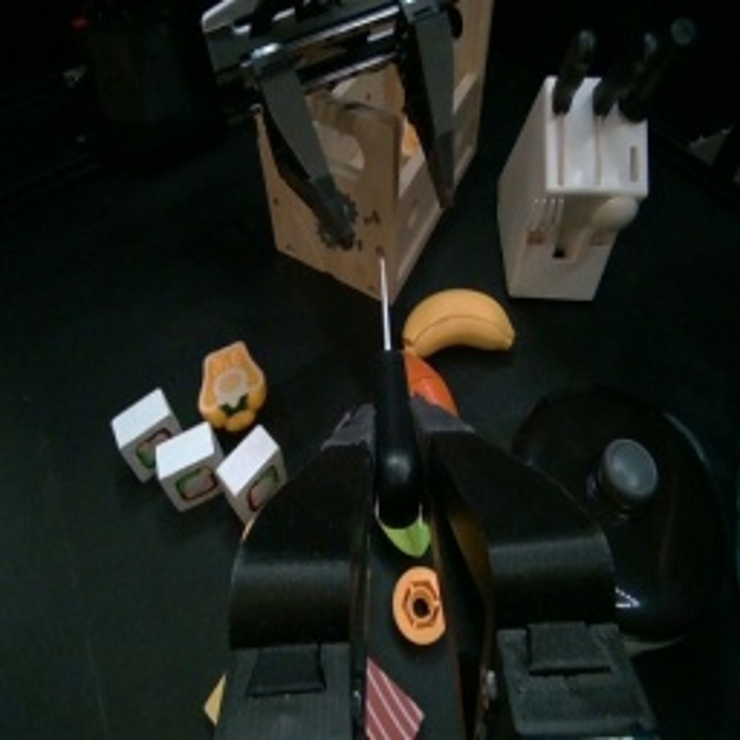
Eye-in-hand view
the banana near 455,316 span:
81 mm
real distance the white knife block near 568,186 to the banana near 455,316:
105 mm
sensor-to-white knife block distance:
306 mm
